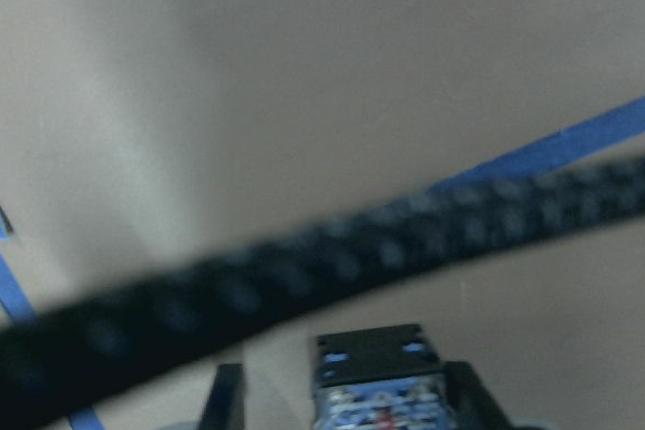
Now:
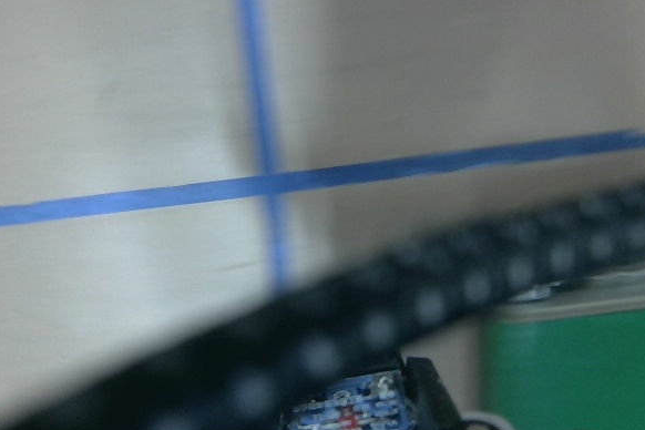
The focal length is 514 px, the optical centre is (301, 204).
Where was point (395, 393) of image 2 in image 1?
moved
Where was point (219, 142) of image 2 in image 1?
out of view
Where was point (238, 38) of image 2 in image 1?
out of view
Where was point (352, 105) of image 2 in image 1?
out of view
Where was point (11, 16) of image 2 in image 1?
out of view
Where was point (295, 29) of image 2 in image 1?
out of view
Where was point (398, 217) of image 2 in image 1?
out of view
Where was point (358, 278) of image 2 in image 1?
moved
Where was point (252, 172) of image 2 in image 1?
out of view
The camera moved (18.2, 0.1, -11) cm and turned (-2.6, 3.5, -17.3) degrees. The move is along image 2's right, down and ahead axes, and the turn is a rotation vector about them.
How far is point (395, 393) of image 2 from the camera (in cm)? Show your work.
Match in image 1: it moved, so can't triangulate
Estimated depth ≈ 15.5 cm
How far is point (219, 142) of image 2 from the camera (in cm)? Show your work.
Match in image 1: out of view, so can't triangulate
Estimated depth ≈ 25.6 cm
